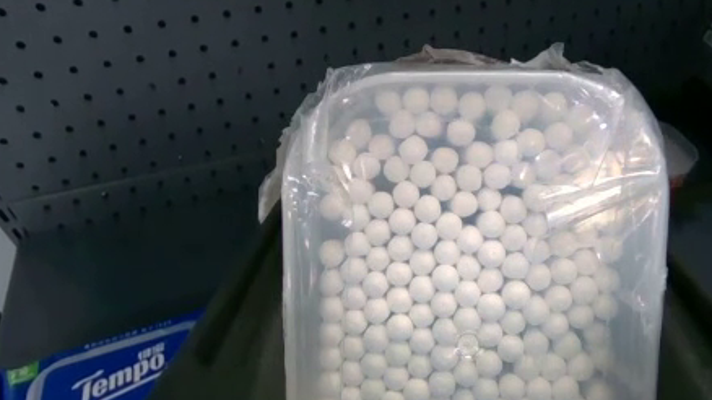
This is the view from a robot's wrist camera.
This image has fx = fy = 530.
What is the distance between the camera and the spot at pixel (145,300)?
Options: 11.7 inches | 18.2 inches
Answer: 18.2 inches
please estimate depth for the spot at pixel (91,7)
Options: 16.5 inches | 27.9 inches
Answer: 16.5 inches
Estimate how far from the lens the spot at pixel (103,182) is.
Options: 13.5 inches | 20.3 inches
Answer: 20.3 inches
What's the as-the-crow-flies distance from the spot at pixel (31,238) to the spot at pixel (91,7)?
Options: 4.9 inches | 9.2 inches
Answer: 9.2 inches
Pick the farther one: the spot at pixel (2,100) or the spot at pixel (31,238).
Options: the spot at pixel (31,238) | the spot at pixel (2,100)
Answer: the spot at pixel (31,238)
